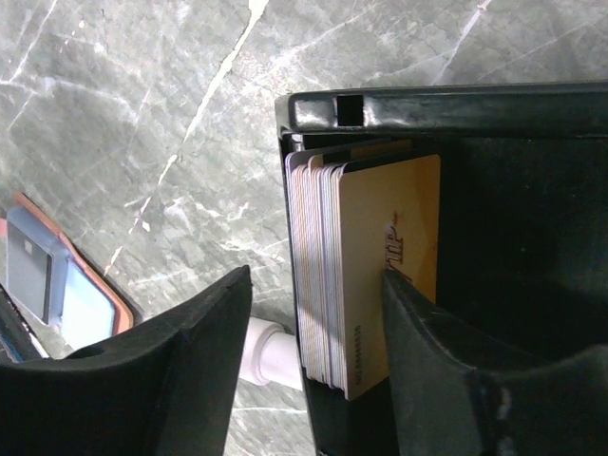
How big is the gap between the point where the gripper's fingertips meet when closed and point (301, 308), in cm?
1.4

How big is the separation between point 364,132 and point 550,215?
0.304 feet

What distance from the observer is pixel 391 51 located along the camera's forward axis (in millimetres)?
161

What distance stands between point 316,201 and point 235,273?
0.04 m

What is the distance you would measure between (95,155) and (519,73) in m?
0.26

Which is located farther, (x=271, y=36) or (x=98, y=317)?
(x=98, y=317)

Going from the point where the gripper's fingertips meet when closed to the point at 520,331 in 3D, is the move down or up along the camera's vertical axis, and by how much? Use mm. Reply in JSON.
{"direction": "down", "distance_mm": 24}

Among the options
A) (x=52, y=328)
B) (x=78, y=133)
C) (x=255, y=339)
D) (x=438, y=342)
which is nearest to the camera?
(x=438, y=342)

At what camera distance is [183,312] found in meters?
0.10

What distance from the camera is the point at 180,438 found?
0.279 ft

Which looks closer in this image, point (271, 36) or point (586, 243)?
point (586, 243)

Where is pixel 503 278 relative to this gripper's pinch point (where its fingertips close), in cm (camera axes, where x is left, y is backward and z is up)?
(-7.6, -1.1, -0.2)

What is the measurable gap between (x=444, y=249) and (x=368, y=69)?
0.08 metres

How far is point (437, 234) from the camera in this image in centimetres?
15.9

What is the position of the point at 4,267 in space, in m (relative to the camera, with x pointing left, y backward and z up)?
(0.303, -0.433, -0.040)

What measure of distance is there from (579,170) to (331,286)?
0.311 feet

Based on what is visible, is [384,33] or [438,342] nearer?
[438,342]

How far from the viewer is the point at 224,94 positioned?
213 millimetres

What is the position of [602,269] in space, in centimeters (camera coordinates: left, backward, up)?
(-10.7, -14.0, -1.5)

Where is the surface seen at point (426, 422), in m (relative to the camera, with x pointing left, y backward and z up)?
(-0.025, -0.081, -0.039)

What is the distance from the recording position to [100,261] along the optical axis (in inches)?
12.86

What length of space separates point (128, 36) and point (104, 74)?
3.5 cm

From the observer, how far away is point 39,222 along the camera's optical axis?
349mm

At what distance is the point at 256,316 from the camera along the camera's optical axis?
0.817ft

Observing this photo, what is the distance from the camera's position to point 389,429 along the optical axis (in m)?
0.14

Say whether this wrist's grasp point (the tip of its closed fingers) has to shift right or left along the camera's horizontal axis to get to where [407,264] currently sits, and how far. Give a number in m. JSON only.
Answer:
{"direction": "right", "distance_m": 0.034}

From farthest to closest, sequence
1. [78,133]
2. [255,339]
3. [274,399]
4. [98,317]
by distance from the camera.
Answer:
1. [98,317]
2. [78,133]
3. [274,399]
4. [255,339]
